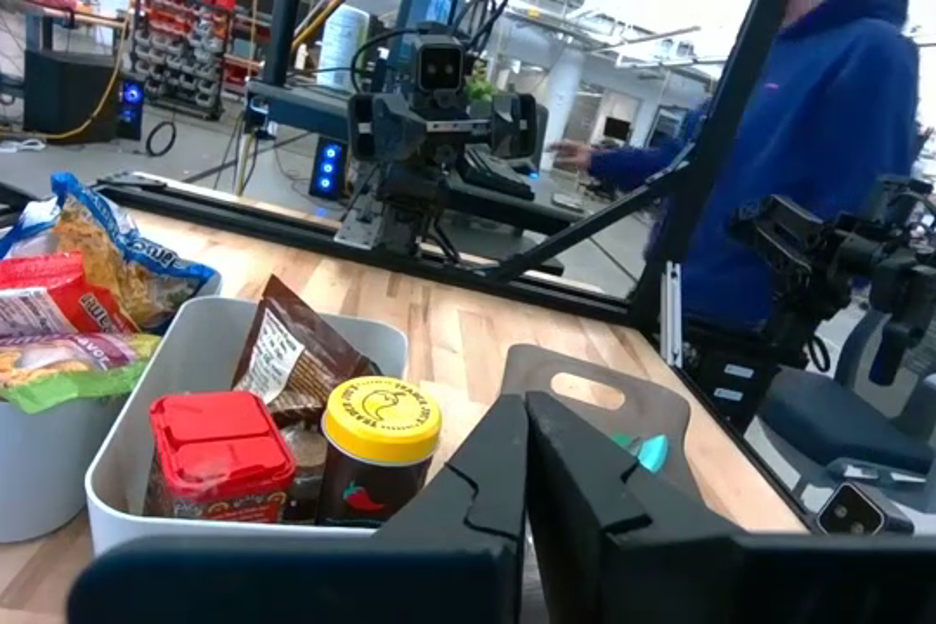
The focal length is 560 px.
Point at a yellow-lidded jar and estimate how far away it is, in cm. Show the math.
Location: (383, 418)
Edges: (330, 450), (433, 454)
Span in the image = √((433 - 330)² + (454 - 450)²) = 103 px
Real span ≈ 4.0 cm
Depth = focal length · real span / span in the image = 560 · 4.0 / 103 = 21.7 cm
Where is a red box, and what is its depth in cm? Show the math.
Location: (226, 467)
Edges: (155, 455), (294, 458)
Span in the image = √((294 - 155)² + (458 - 455)²) = 139 px
Real span ≈ 4.9 cm
Depth = focal length · real span / span in the image = 560 · 4.9 / 139 = 19.7 cm
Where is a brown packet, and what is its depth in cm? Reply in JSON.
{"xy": [299, 357], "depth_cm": 27.7}
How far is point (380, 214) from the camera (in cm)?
75.7
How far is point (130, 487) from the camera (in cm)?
22.9
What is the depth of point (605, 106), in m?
4.011
